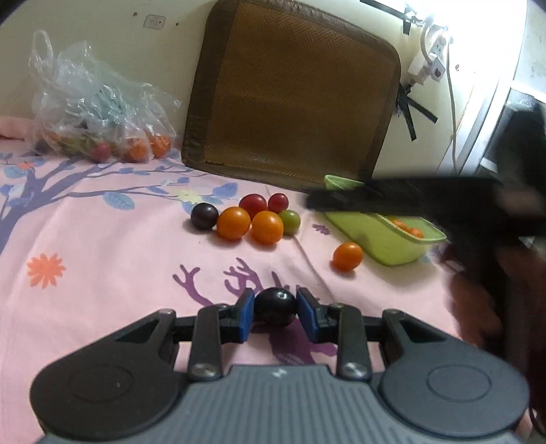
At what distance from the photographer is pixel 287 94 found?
381 millimetres

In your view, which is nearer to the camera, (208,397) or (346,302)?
(208,397)

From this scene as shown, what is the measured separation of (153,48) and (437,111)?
0.638 meters

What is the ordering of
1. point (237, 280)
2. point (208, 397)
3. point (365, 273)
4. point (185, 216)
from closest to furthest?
point (208, 397), point (237, 280), point (185, 216), point (365, 273)

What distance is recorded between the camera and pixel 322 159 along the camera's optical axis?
0.470 meters

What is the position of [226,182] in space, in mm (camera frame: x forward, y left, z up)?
(338, 73, 72)

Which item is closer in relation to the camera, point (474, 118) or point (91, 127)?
point (91, 127)

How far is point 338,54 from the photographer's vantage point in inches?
13.95

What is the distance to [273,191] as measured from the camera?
0.362 metres

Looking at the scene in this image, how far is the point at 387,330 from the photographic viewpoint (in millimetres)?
84

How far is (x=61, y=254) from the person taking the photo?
131mm

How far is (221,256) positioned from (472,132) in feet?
2.385

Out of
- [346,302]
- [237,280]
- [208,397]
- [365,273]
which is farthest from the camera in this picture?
[365,273]

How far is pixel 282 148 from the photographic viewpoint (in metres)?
0.434

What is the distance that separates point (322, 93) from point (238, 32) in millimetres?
181

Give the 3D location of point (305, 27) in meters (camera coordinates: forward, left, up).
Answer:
(0.313, -0.043, 0.342)

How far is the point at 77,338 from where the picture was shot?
0.316 ft

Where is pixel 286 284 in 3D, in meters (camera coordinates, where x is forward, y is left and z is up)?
(0.204, -0.005, -0.040)

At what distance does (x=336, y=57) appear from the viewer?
357 mm

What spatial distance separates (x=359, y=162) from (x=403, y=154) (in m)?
0.151

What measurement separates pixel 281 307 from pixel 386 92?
18.89 inches

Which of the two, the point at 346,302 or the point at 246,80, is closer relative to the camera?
the point at 346,302

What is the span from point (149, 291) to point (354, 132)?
1.481 feet
